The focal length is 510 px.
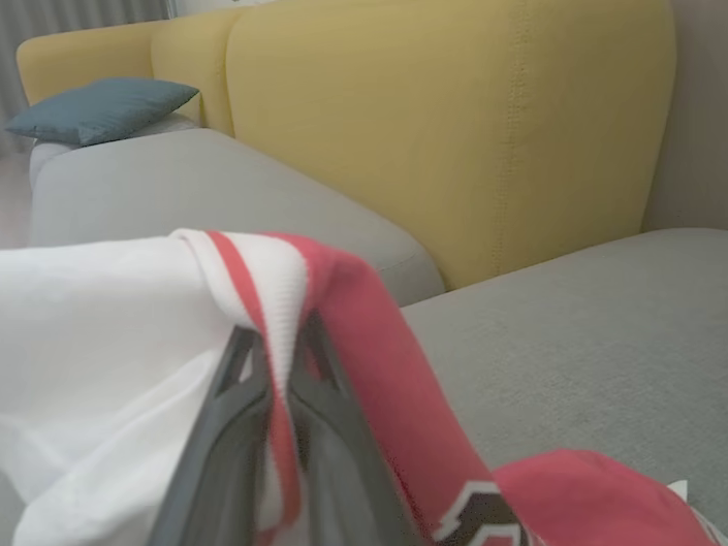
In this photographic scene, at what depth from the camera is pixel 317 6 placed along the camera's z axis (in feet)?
3.33

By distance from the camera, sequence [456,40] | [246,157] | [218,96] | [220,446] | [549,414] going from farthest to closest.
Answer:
[218,96]
[246,157]
[456,40]
[549,414]
[220,446]

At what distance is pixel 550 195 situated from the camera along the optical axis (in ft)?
2.28

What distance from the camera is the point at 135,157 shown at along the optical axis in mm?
1169

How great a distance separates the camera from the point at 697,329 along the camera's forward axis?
0.46 meters

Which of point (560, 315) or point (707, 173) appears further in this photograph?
point (707, 173)

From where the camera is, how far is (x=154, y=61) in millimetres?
2371

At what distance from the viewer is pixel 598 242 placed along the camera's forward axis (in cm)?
77.7

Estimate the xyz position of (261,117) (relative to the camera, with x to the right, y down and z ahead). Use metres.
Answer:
(-0.268, -0.411, 1.301)

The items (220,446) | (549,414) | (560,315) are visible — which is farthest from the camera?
(560,315)

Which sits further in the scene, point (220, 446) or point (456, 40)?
point (456, 40)

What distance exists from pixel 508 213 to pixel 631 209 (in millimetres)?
225

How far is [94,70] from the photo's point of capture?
235.3 cm

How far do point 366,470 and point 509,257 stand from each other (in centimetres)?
68.6

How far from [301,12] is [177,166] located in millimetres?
425

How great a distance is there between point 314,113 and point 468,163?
1.494 ft

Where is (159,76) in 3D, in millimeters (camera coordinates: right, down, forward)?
(-977, -950, 2296)

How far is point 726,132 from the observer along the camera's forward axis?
2.401 feet

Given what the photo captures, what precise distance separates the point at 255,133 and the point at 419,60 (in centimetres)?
75.8

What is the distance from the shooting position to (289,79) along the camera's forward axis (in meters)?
1.10

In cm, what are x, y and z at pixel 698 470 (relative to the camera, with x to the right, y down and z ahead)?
(19.6, 11.7, 32.8)

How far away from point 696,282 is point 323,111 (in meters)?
0.69

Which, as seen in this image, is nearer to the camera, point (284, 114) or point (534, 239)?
point (534, 239)
